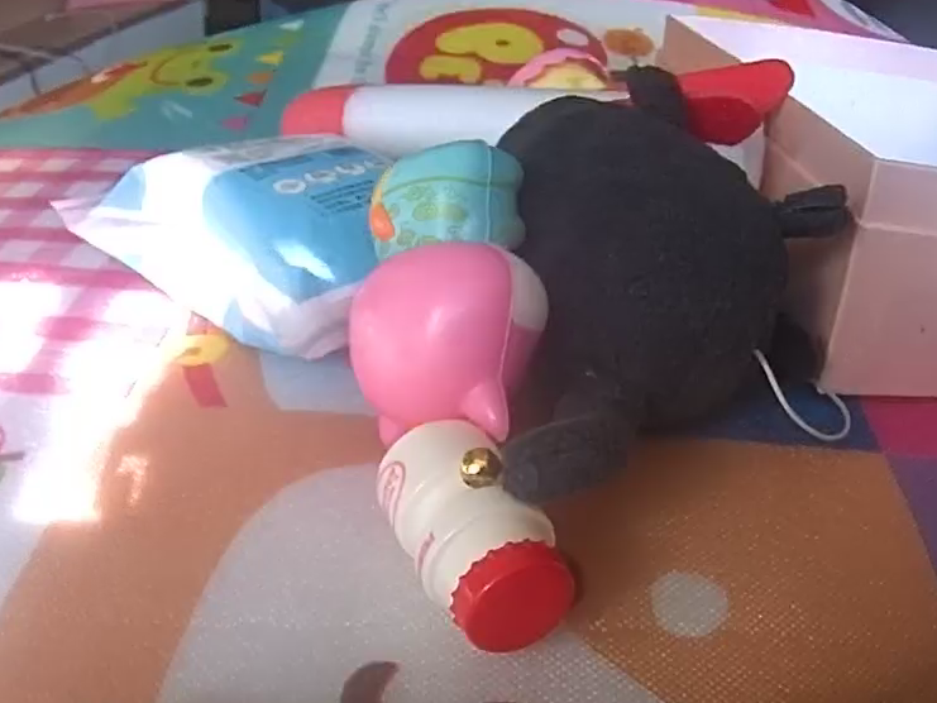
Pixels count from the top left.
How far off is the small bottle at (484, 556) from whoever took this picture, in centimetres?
16.1 cm.
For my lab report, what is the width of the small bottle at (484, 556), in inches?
0.9 in.
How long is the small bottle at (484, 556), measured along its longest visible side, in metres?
0.047 m.
